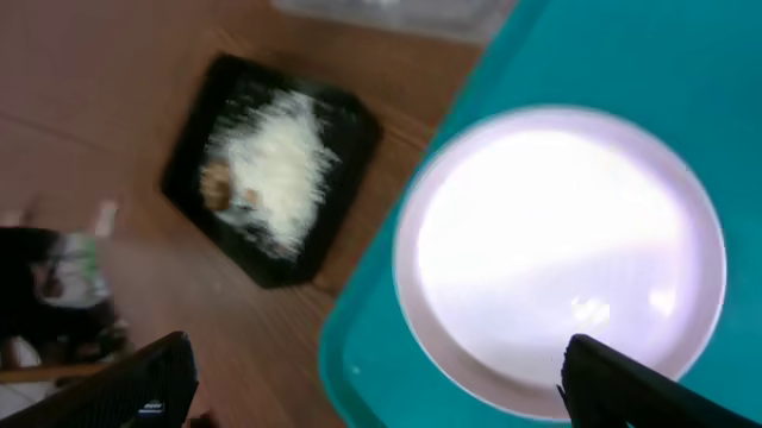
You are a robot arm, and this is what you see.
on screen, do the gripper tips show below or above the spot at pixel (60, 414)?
Above
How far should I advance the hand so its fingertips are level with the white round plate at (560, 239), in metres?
0.141 metres
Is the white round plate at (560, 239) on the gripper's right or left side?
Right
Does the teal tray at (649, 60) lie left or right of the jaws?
Right
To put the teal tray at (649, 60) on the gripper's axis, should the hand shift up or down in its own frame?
Up
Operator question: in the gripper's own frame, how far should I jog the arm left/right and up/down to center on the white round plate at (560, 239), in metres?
Right: 0.113 metres; down: 0.044 metres
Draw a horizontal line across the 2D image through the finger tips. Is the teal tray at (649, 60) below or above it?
Above
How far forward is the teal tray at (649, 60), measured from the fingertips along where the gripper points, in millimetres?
186 millimetres
